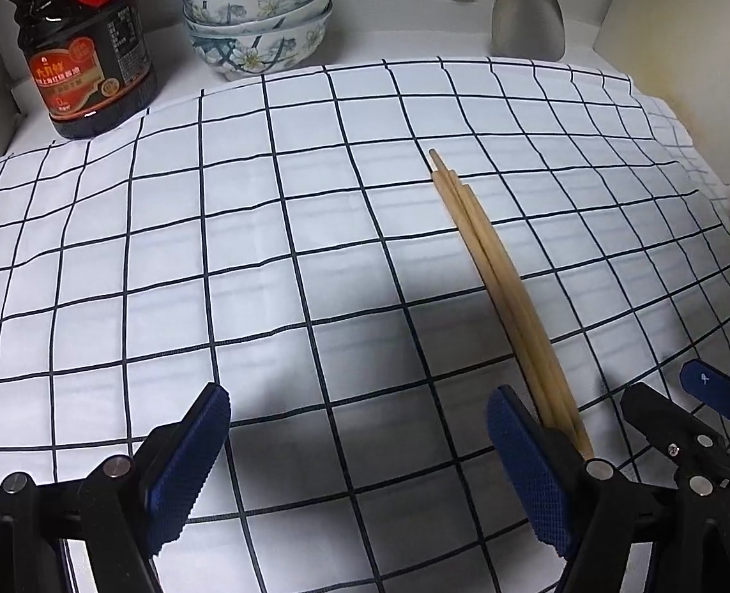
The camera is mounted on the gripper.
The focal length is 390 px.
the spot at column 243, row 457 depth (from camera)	14.9cm
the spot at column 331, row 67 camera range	26.1cm
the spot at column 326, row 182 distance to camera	22.5cm
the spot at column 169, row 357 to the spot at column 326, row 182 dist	13.2cm
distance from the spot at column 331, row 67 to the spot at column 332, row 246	15.8cm
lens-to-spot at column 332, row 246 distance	20.3cm
